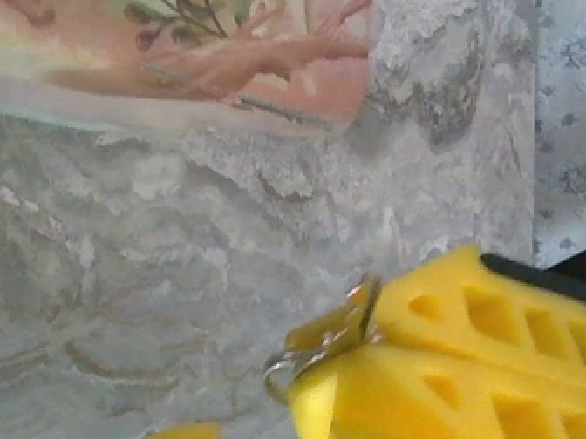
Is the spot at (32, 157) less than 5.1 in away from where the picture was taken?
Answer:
no
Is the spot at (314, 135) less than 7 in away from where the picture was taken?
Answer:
no
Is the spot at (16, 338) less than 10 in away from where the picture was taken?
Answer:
yes
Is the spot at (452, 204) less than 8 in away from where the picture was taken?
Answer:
no
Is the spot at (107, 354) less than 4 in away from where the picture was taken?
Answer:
no
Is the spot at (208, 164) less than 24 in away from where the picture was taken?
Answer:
yes
